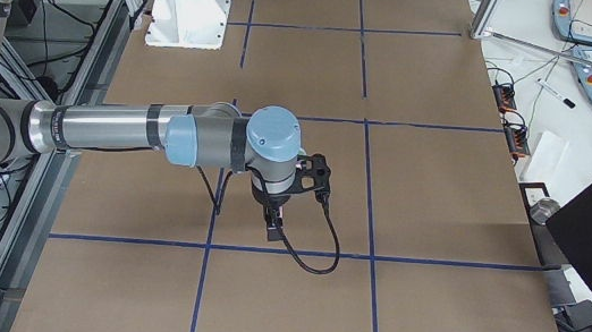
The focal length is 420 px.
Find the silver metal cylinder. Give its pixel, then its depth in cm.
(540, 212), 108.2 cm
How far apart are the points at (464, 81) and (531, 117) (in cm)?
26.2
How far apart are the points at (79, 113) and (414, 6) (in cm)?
125.2
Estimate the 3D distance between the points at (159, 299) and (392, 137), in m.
0.746
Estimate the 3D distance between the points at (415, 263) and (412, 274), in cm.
3.0
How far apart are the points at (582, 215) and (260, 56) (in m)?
0.977
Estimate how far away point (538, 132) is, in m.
1.338
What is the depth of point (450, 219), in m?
1.067
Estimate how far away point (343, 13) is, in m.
1.522
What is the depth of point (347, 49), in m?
1.416
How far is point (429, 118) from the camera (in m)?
1.252
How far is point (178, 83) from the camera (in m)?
1.327
